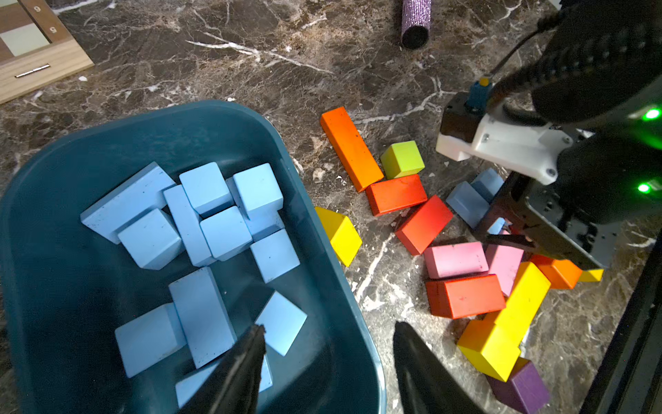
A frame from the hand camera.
> Is the teal tray @ [71, 178] at a distance of less than 0.084 m from the tips of the gripper fingers?
no
